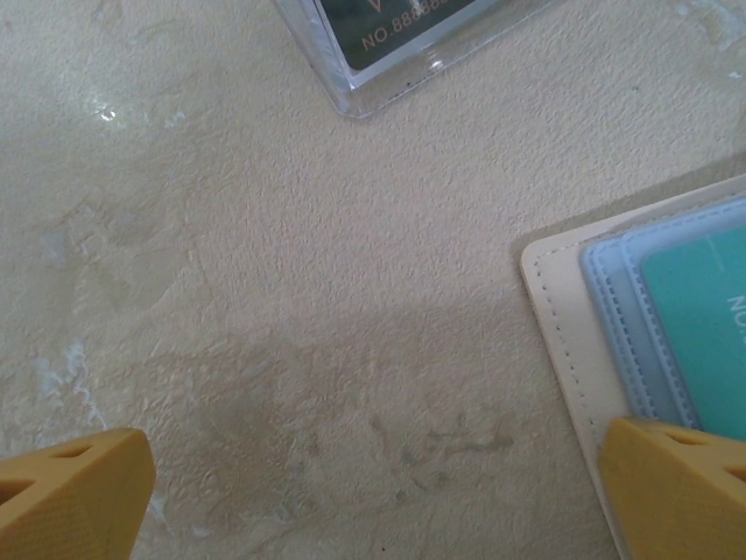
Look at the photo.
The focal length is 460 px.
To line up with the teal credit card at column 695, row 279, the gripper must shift right.
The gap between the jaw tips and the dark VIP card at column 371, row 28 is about 3 in.
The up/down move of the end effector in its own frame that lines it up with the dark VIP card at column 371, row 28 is 3 in up.
